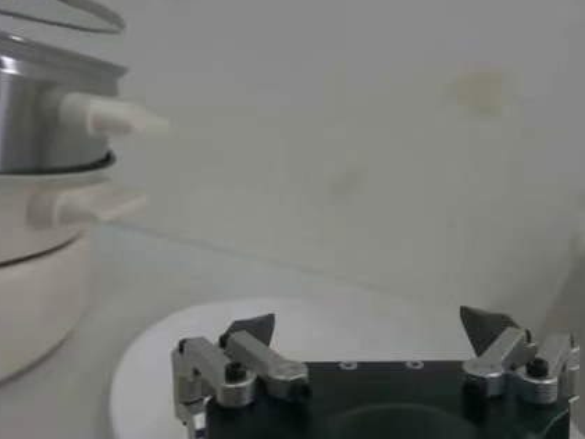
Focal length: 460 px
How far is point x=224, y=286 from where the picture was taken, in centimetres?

About 55.6 cm.

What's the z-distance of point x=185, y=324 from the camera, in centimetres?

About 40.2 cm.

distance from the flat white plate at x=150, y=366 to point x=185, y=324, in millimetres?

About 60 mm.

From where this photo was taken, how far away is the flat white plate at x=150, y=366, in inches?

About 13.6 in.

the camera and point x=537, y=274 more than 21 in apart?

Yes.

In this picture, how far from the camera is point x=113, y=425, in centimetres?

About 27.6 cm.

